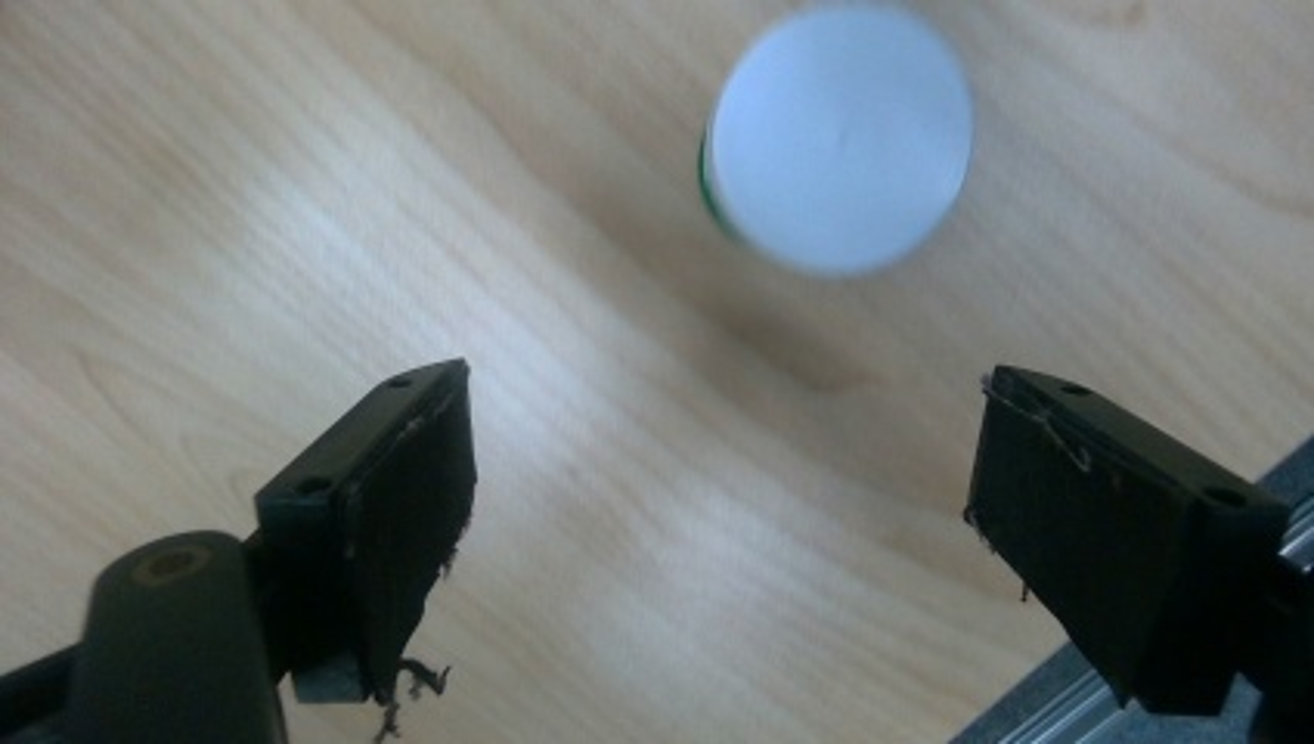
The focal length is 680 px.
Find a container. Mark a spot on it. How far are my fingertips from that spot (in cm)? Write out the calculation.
Where the fingertips would meet: pixel (709, 410), depth ≈ 11.2 cm
Container: pixel (844, 141), depth ≈ 10.2 cm
Forward = object depth - fingertip depth = 10.2 - 11.2 = -1.0 cm
Right of the fingertips ≈ 2.0 cm
Down from the fingertips ≈ -4.2 cm
Distance = sqrt(forward^2 + right^2 + down^2) = sqrt((-1.0)^2 + 2.0^2 + (-4.2)^2) = 4.8 cm
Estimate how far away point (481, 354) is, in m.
0.17
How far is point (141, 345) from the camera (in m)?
0.17
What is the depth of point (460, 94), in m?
0.15
